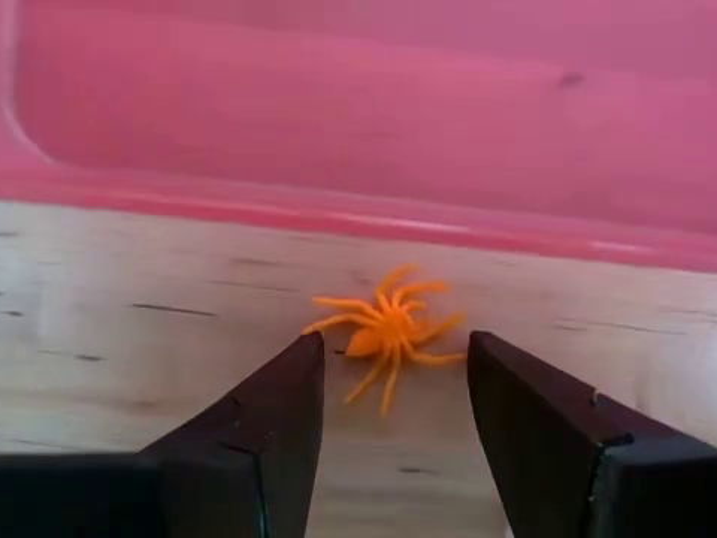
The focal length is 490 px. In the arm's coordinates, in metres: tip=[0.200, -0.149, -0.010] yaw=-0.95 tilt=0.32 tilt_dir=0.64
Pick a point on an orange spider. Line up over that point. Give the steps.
Orange spider: at (389, 335)
Spot straight below the gripper: (403, 350)
Offset right in the picture ~ -0.003 m
Offset up in the picture ~ 0.004 m
Picture right, in the arm's axes = (cos(yaw), sin(yaw)) = (cos(-0.95), sin(-0.95)) = (0.582, -0.813)
Picture up, in the arm's axes = (-sin(yaw), cos(yaw)) = (0.813, 0.582)
Move = offset right * picture right + offset up * picture up = -0.003 * (0.582, -0.813) + 0.004 * (0.813, 0.582) = (0.002, 0.005) m
Goal = tip + move = (0.200, -0.149) + (0.002, 0.005) = (0.202, -0.144) m
Distance to move = sqrt(0.002**2 + 0.005**2) = 0.005 m
Lined up to begin with (within 0.02 m)? 0.005 < 0.02, so yes
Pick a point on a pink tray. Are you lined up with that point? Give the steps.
Pink tray: at (595, 129)
Spot straight below the gripper: (403, 350)
Offset right in the picture ~ 0.043 m
Offset up in the picture ~ 0.050 m
Picture right, in the arm's axes = (cos(yaw), sin(yaw)) = (cos(-0.95), sin(-0.95)) = (0.582, -0.813)
Picture up, in the arm's axes = (-sin(yaw), cos(yaw)) = (0.813, 0.582)
Move = offset right * picture right + offset up * picture up = 0.043 * (0.582, -0.813) + 0.050 * (0.813, 0.582) = (0.066, -0.006) m
Goal = tip + move = (0.200, -0.149) + (0.066, -0.006) = (0.266, -0.155) m
Distance to move = sqrt(0.066**2 + (-0.006)**2) = 0.066 m
Lined up (within 0.02 m)? 0.066 >= 0.02, so no
